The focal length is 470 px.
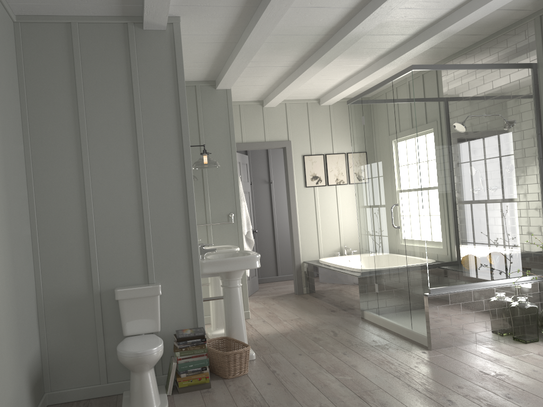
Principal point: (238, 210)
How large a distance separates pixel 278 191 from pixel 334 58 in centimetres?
360

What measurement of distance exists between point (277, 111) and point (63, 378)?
15.0 feet

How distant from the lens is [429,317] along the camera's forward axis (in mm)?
3842

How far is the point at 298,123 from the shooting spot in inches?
264

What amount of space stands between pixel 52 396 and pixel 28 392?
1.51 ft

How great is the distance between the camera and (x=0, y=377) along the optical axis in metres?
2.39

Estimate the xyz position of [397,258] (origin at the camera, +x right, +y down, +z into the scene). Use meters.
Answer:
(1.47, 0.44, 4.34)

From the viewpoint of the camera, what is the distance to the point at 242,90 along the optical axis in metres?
5.94

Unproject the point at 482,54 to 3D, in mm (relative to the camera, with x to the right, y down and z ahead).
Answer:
(2458, -1576, 4716)

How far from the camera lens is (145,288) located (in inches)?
133

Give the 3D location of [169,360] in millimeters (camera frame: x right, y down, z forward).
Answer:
(-518, 1128, 3526)

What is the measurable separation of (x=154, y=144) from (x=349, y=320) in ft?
9.49

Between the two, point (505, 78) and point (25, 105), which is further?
point (505, 78)

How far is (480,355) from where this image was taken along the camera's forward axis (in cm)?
363

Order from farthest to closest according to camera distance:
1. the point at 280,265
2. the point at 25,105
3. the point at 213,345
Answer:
the point at 280,265 > the point at 213,345 > the point at 25,105

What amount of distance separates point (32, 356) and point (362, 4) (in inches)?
137

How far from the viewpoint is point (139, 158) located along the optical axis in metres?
3.49

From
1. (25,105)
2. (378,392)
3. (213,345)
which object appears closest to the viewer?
(378,392)

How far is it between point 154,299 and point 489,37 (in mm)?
4040

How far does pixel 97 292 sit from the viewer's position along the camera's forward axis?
3.41m

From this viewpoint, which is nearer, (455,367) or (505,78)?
(455,367)

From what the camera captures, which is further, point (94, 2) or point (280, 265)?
point (280, 265)

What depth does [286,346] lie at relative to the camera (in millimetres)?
4264
